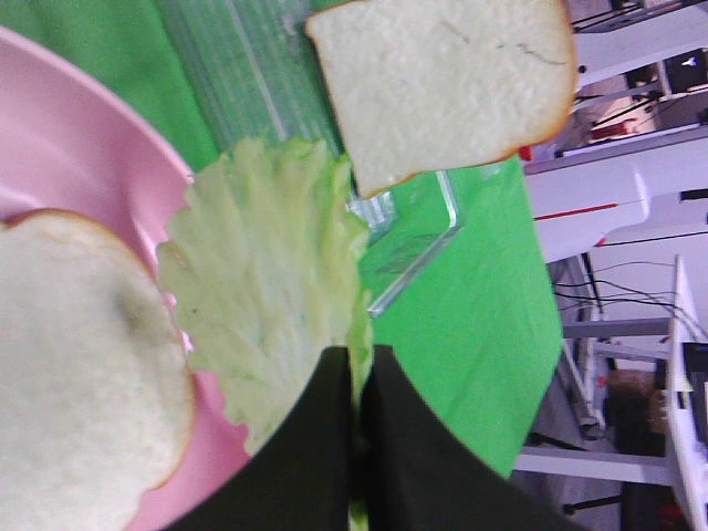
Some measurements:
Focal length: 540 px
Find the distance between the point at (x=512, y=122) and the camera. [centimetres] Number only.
28.5
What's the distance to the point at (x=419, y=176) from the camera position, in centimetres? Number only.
36.1
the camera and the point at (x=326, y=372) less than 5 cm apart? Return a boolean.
false
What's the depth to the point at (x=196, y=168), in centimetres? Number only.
23.6
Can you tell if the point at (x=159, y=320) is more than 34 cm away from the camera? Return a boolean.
false
